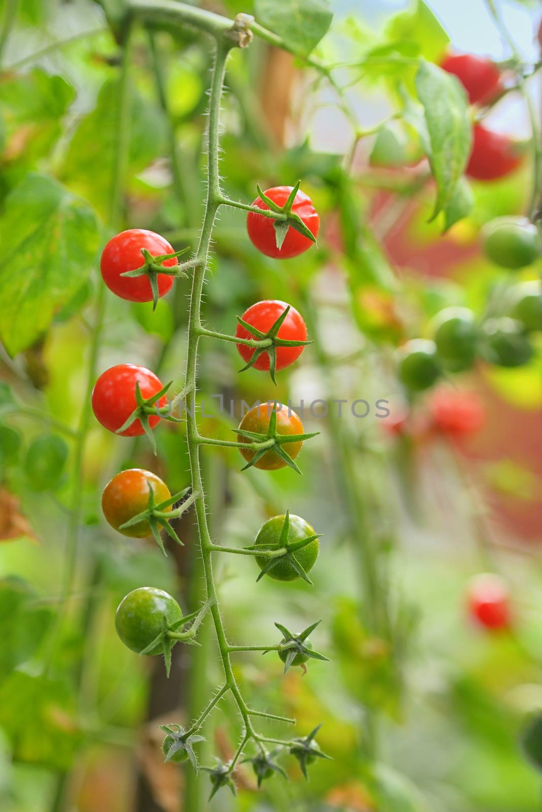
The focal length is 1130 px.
Along the camera's viewing axis, the yellow-orange tomato @ (263,426) is 37.8 centimeters out.
In this image, the depth of the red cherry tomato @ (132,261) is roughly 37.0 centimeters.
Seen from the camera, the green leaf @ (444,129) lies at a depth of 43.6 centimeters.
